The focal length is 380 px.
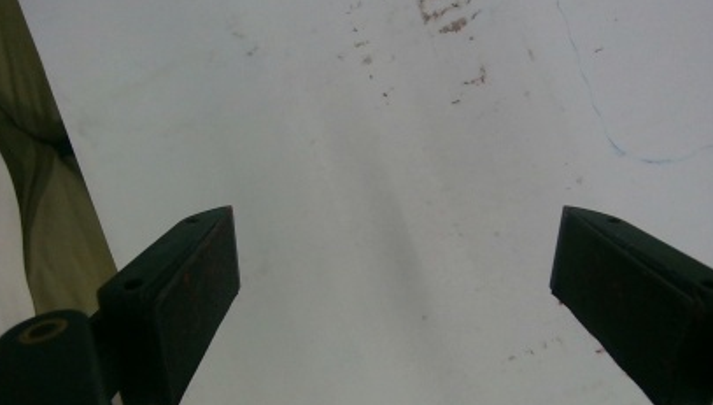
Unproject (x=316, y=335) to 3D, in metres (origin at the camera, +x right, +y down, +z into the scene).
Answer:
(-0.024, 0.080, 0.227)

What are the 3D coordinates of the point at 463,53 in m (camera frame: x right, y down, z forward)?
(0.062, -0.087, 0.221)

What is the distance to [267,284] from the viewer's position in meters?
0.228

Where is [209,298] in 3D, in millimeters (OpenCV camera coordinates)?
(-31, 20, 79)

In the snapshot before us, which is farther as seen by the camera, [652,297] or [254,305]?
[254,305]

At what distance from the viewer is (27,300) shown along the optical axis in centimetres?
31.9

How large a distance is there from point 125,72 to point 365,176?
156 mm

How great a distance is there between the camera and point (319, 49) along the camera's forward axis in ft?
0.733

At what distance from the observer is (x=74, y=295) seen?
327mm

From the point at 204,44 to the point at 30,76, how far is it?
24.4cm

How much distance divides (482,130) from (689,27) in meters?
0.132

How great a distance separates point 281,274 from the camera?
0.227m

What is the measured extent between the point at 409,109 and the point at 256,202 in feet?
0.345

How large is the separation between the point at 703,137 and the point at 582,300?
0.683ft

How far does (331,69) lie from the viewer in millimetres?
223

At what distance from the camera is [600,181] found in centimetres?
22.0

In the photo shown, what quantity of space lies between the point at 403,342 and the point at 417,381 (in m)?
0.025

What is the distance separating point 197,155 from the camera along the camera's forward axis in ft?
0.745

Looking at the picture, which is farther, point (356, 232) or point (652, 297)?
point (356, 232)

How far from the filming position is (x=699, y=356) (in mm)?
62

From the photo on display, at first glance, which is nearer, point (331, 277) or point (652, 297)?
point (652, 297)
